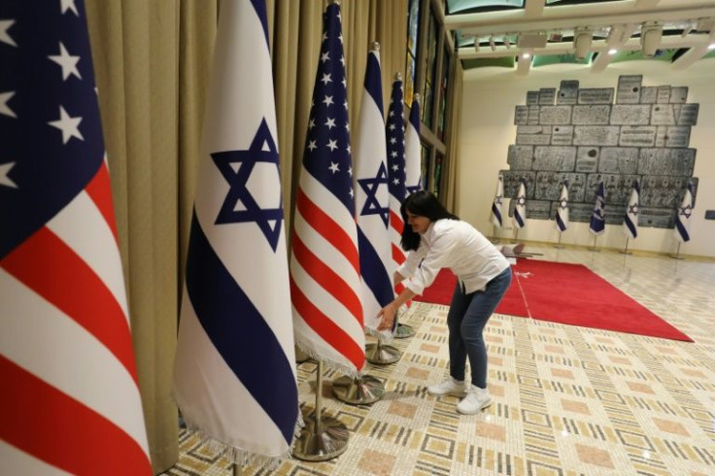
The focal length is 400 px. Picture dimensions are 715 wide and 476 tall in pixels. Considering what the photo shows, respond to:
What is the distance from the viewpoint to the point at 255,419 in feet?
3.95

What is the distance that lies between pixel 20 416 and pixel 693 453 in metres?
2.76

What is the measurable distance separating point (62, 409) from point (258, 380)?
21.5 inches

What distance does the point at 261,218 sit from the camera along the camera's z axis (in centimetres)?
120

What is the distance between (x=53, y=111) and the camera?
0.71 metres

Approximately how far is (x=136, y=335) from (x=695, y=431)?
2.88 meters

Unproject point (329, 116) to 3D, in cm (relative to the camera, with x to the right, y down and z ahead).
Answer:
(-13, -57, 187)

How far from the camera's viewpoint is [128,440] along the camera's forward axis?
812mm

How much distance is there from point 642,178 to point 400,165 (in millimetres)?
9405

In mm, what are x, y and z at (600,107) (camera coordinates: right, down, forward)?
(6085, -3267, 10055)

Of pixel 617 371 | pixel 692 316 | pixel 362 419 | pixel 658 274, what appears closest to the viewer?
pixel 362 419

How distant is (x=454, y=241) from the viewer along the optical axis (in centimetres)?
211

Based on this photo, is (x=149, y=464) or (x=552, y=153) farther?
(x=552, y=153)

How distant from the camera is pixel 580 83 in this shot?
10148mm

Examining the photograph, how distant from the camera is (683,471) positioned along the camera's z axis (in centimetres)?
189

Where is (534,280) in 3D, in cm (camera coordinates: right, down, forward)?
(264, 63, 600)

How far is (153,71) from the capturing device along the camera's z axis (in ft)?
5.03

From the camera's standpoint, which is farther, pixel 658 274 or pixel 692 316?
pixel 658 274

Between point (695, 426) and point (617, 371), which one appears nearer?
point (695, 426)

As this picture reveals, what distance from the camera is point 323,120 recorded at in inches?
73.2

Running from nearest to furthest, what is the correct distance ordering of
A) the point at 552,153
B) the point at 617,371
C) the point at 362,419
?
the point at 362,419 → the point at 617,371 → the point at 552,153

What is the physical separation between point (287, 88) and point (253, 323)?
5.51 feet

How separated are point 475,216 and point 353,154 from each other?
9.32 meters
